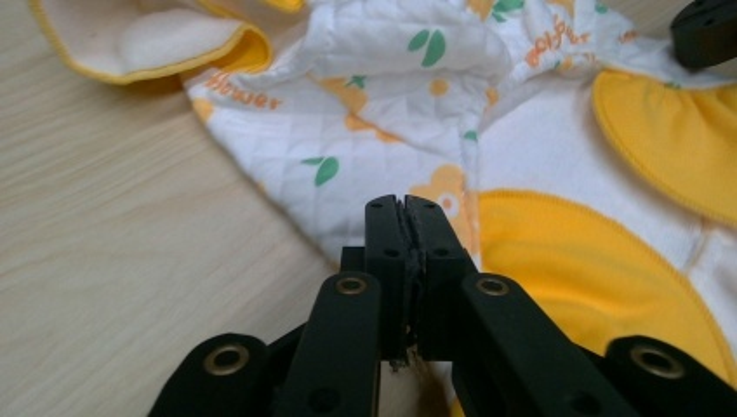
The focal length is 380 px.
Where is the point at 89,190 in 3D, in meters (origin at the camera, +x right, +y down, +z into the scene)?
(-0.092, -0.006, 0.124)

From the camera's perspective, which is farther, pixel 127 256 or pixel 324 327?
pixel 127 256

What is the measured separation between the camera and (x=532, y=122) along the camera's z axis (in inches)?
6.00

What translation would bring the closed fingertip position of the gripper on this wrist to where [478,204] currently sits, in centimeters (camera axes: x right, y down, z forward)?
(2.4, -0.8, 0.3)

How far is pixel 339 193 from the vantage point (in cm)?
11.2

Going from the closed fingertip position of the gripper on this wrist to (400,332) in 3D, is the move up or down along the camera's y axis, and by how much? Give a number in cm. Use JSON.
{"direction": "down", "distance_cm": 2.0}

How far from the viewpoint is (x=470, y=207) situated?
0.363ft

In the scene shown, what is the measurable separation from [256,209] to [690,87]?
7.37 inches

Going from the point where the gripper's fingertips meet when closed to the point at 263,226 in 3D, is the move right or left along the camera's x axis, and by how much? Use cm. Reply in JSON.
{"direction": "left", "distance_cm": 4.5}

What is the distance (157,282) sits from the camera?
112mm

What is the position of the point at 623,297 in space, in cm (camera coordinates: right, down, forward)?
(8.0, 2.8, 11.7)

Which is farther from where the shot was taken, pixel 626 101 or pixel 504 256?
pixel 626 101

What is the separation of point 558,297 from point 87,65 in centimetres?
17.6

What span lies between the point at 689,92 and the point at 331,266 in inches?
6.68

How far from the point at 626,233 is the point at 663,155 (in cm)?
3.8

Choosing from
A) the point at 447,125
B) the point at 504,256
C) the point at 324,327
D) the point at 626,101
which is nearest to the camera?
the point at 324,327

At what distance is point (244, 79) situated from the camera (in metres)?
0.140

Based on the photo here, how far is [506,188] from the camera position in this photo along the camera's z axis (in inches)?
5.04

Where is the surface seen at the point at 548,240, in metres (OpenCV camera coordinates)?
(0.056, 0.010, 0.115)

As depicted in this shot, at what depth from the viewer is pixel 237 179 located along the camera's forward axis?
0.131 meters

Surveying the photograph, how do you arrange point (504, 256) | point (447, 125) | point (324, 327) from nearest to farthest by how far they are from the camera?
point (324, 327), point (504, 256), point (447, 125)

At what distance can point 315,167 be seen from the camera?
11.7 cm

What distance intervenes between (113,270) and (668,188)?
0.617 feet

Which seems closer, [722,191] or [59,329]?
[59,329]

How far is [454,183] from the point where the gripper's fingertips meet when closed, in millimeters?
22

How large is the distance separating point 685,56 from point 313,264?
0.177 meters

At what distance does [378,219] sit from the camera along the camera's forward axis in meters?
0.090
